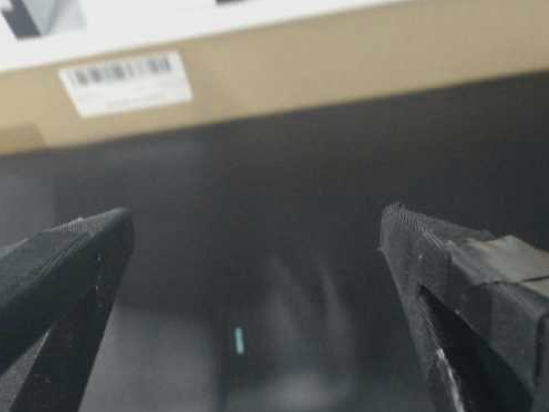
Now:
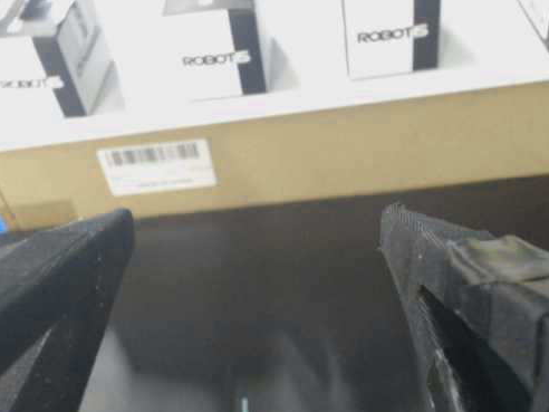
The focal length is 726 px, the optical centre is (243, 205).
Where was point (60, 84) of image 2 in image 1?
[8, 3]
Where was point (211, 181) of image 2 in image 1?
[187, 95]
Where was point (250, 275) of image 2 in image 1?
[236, 197]
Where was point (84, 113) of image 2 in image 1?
[38, 33]
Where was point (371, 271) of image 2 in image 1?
[364, 187]
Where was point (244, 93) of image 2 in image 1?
[218, 1]
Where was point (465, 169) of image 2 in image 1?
[462, 68]
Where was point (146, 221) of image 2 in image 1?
[121, 142]
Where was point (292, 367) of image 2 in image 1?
[287, 296]
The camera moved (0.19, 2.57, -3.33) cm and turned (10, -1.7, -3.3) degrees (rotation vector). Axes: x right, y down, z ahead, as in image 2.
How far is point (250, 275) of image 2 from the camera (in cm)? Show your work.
In image 1: (236, 197)
Lens distortion: small
Corrected for the turn = (236, 197) rotated by (-10, 1.7, 3.3) degrees = (254, 325)
Parallax in y = 325 − 275 = 50 px
Pixels from centre = 325 − 205 = 120 px
Depth = (focal length × move down − pixels from centre × move ahead) ÷ parallax = (726 × 2.57 − 120 × (-3.33)) ÷ 50 = (1865.82 − (-399.6)) ÷ 50 = 2265.42 ÷ 50 = 45.3 cm
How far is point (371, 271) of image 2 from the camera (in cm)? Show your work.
In image 1: (364, 187)
Lens distortion: small
Corrected for the turn = (364, 187) rotated by (-10, 1.7, 3.3) degrees = (385, 323)
Parallax in y = 323 − 271 = 52 px
Pixels from centre = 323 − 205 = 118 px
Depth = (focal length × move down − pixels from centre × move ahead) ÷ parallax = (726 × 2.57 − 118 × (-3.33)) ÷ 52 = (1865.82 − (-392.94)) ÷ 52 = 2258.76 ÷ 52 = 43.4 cm
